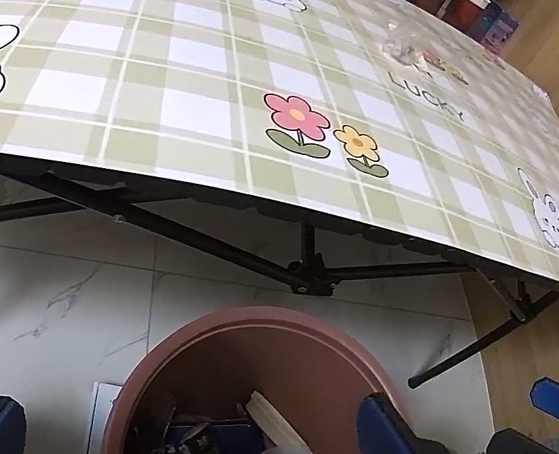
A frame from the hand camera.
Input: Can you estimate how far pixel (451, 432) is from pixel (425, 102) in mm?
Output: 702 mm.
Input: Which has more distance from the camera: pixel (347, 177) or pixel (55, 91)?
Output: Pixel (347, 177).
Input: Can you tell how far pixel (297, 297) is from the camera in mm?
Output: 792 mm.
